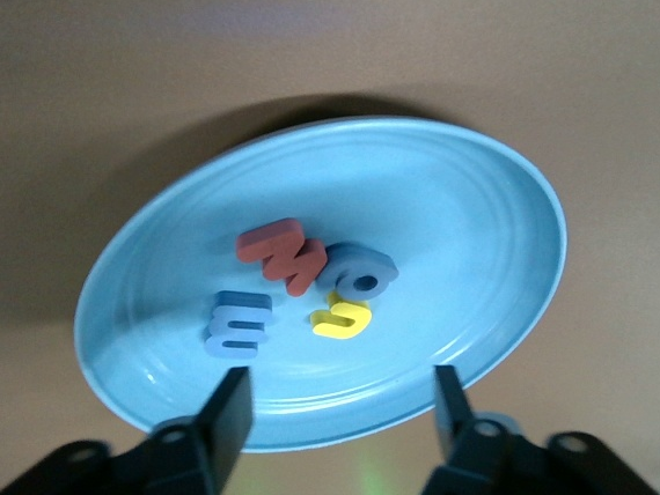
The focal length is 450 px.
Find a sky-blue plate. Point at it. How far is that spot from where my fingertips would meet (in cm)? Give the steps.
Where the fingertips would meet: pixel (343, 382), depth ≈ 16.4 cm
Sky-blue plate: pixel (486, 196), depth ≈ 18.5 cm
Forward = object depth − fingertip depth = 18.5 − 16.4 = 2.1 cm
Right of the fingertips ≈ 5.8 cm
Down from the fingertips ≈ -6.9 cm
Total distance = √(forward² + right² + down²) = √(2.1² + 5.8² + (-6.9)²) = 9.3 cm
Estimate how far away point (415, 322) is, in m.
0.230
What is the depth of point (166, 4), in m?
0.117
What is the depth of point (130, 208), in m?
0.153
